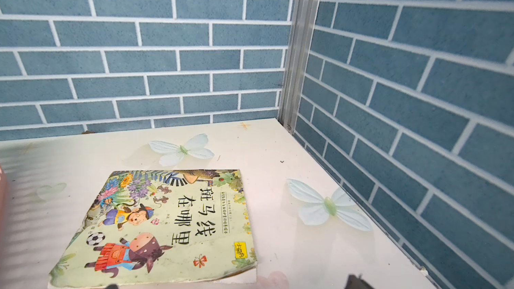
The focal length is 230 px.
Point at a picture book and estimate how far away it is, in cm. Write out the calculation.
Position in the image: (160, 227)
Edge pixels: (76, 232), (249, 219)
Size in the image = √((249 − 76)² + (232 − 219)²) = 173 px
True size ≈ 19.0 cm
Distance = focal length × true size ÷ size in the image = 230 × 19.0 ÷ 173 = 25.3 cm
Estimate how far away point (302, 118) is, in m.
0.509
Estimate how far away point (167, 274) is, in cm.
21.4
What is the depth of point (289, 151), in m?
0.414
